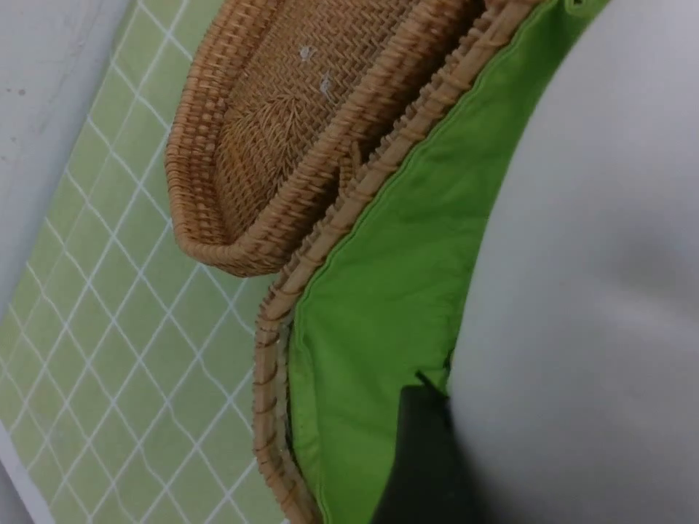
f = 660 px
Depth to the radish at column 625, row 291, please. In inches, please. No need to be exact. 3 inches
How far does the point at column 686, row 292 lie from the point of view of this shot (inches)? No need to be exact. 3 inches
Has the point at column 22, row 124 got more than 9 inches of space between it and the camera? yep
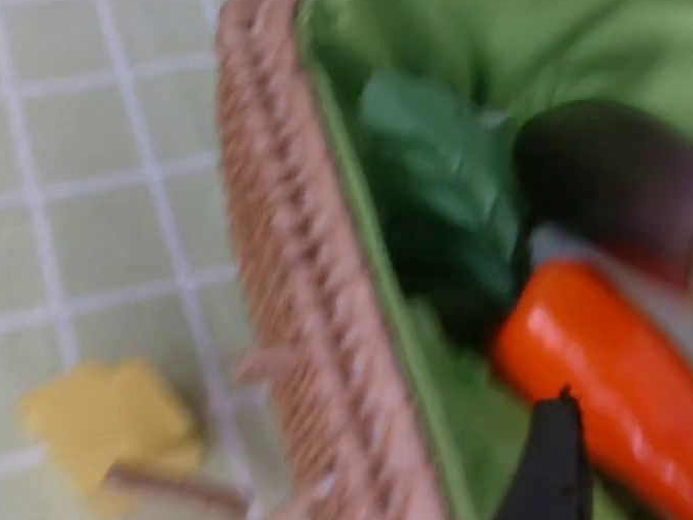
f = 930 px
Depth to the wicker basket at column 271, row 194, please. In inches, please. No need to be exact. 8 inches
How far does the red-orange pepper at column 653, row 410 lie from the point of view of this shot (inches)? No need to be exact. 9 inches
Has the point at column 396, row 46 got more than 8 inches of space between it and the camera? yep
